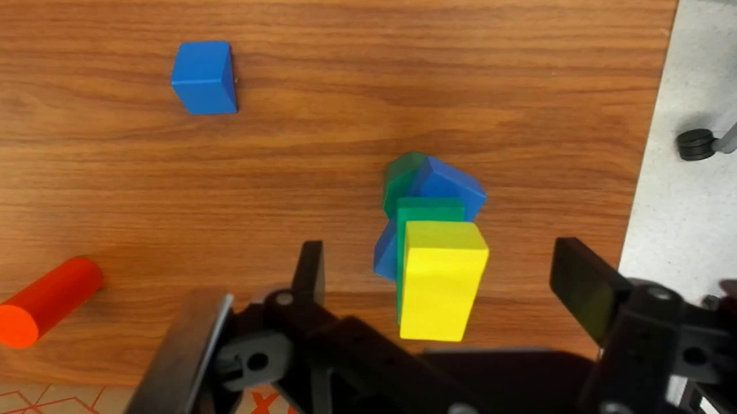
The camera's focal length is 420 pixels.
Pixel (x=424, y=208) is 3.5 inches above the work surface.
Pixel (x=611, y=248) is 0.0 inches above the work surface.
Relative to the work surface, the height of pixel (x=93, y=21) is 0.0 inches.
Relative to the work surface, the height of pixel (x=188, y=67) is 0.6 inches.
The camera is 10.4 inches above the work surface.
